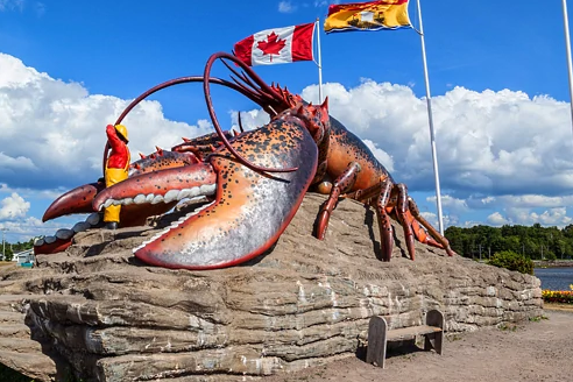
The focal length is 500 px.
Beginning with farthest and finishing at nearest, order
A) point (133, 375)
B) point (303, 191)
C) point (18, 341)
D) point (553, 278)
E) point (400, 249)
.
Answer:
1. point (553, 278)
2. point (400, 249)
3. point (303, 191)
4. point (18, 341)
5. point (133, 375)

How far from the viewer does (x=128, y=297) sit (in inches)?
164

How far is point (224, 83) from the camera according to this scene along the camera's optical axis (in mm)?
6241

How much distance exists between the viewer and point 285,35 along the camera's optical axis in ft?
50.9

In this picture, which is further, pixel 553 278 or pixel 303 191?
pixel 553 278

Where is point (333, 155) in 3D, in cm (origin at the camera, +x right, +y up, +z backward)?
(76, 58, -806)

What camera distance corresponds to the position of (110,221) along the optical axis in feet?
23.3

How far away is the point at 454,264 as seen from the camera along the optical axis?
353 inches

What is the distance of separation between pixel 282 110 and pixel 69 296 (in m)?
3.81

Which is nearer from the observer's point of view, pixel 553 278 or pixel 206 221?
pixel 206 221

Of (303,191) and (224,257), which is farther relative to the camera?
(303,191)

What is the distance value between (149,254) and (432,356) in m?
4.20

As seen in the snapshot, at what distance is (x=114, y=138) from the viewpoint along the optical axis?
6953 mm

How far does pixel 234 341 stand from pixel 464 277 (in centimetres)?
516

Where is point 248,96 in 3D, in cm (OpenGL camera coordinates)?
(-53, 133, -693)

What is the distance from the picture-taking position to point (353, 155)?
27.4 feet

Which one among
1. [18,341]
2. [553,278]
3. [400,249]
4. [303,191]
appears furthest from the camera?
[553,278]

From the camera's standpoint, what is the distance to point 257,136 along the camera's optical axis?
5.99 m

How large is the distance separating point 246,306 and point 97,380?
147cm

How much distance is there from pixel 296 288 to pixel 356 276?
4.55 ft

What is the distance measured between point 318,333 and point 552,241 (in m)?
83.6

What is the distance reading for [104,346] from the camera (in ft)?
13.3

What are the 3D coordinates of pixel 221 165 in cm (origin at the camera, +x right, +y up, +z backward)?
(-72, 28, -554)
